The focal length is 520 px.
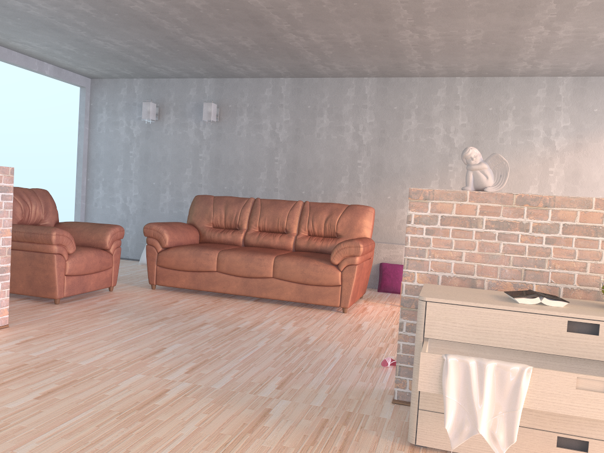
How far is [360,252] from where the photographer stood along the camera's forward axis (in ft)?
14.8

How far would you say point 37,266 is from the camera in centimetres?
418

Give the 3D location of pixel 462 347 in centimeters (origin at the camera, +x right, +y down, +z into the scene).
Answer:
(66, 50, 216)

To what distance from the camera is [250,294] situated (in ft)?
15.8

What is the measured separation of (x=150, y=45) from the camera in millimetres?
5418

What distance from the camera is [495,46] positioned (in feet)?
15.5

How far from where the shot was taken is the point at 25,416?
2160mm

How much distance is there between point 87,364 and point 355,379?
1.46m

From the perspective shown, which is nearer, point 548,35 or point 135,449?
point 135,449

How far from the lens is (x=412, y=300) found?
99.4 inches

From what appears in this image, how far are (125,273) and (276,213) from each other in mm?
1965

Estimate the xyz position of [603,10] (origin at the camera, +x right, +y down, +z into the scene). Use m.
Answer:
(2.18, -1.56, 3.77)

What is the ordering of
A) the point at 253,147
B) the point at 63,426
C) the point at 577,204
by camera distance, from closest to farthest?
the point at 63,426 → the point at 577,204 → the point at 253,147

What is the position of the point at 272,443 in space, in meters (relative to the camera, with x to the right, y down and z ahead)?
(-0.11, 0.85, 2.06)

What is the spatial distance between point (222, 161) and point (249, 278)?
2.39 m

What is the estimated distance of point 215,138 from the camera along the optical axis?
267 inches

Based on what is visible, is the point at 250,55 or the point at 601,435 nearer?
the point at 601,435

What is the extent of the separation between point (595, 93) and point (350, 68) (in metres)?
2.61

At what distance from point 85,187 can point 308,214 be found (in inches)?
145

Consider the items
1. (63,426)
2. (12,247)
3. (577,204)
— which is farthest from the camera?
(12,247)

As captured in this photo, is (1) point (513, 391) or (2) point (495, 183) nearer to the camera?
(1) point (513, 391)

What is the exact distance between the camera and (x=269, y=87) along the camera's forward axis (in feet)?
21.5

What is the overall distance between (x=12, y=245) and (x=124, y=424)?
2.70 m
